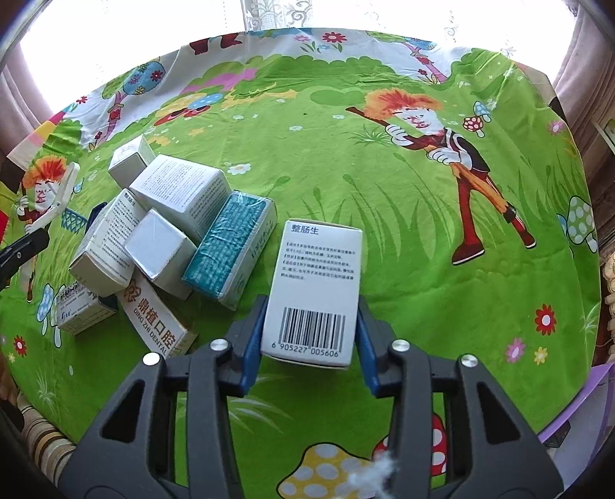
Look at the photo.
At full length, the barcode @ 313,329 measures close to 2.6 cm.
The cartoon-printed green cloth @ 384,200 lies at roughly 17.4 cm from the camera.
Between the large white box @ 181,192 and the barcode @ 313,329, the one more in the foreground is the barcode.
